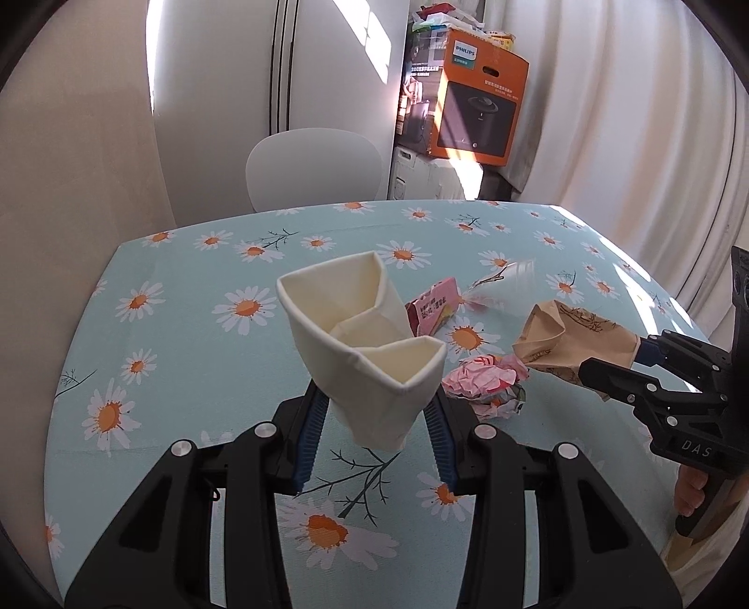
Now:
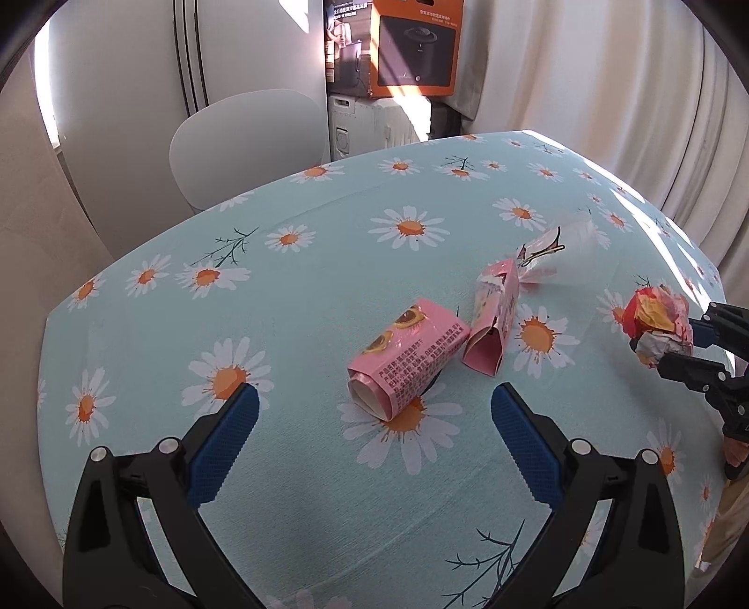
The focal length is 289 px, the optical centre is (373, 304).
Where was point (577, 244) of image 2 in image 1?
[514, 276]
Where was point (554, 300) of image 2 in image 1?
[495, 322]
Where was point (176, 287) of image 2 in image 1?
[232, 252]
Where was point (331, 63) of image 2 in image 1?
[402, 117]
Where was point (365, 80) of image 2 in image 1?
[427, 138]
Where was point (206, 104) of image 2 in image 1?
[286, 129]
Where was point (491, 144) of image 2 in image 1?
[509, 212]
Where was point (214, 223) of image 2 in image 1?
[270, 221]
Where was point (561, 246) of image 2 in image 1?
[501, 277]
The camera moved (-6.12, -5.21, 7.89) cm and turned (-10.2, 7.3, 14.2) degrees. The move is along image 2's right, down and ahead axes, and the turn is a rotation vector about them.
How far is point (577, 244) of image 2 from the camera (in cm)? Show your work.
In image 1: (514, 276)
Lens distortion: too large to triangulate
Depth by eye ≈ 16.3 cm
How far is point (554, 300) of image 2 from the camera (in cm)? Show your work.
In image 1: (495, 322)
Lens distortion: too large to triangulate
Depth by eye ≈ 19.1 cm
